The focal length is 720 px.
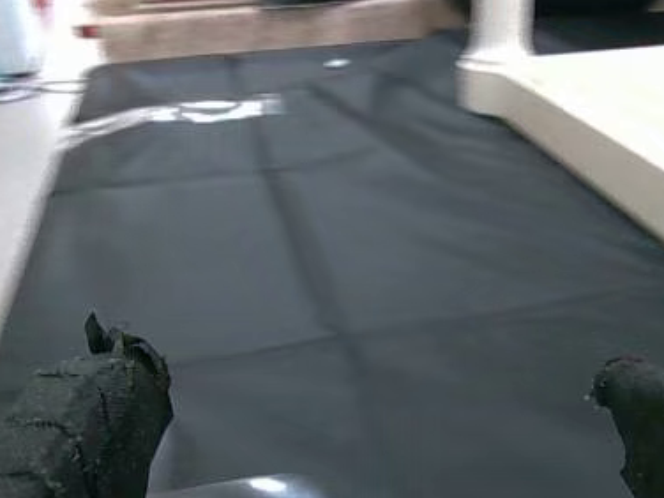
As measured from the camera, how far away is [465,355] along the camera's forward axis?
287mm

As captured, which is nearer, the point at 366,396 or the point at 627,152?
the point at 366,396

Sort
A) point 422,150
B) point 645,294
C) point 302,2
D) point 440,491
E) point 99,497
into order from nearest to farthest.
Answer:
point 99,497 < point 440,491 < point 645,294 < point 422,150 < point 302,2

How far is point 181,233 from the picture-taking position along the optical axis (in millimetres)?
397

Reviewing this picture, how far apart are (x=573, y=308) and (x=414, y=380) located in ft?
0.286

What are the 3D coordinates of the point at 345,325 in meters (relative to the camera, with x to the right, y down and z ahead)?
(0.006, 0.033, 0.310)

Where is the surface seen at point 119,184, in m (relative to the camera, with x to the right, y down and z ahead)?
(-0.135, -0.041, 0.462)

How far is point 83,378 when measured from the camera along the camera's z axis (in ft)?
0.275

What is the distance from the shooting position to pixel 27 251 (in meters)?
0.392

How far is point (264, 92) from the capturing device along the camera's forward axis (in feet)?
2.107

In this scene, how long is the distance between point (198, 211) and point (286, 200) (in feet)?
0.170

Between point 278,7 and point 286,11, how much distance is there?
0.014 m

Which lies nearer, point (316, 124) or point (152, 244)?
point (152, 244)

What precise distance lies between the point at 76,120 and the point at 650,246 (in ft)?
1.461

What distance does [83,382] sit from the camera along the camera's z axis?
83 mm

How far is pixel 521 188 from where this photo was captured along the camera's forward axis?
43.3cm

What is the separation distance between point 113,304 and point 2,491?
277mm

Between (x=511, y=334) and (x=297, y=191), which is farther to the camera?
(x=297, y=191)

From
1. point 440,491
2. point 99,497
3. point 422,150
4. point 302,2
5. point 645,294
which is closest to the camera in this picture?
point 99,497

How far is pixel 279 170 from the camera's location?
0.472 m

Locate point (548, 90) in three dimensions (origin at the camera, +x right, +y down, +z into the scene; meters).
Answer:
(0.154, -0.112, 0.510)

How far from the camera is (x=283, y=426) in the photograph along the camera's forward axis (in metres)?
0.256

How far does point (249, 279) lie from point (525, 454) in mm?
162
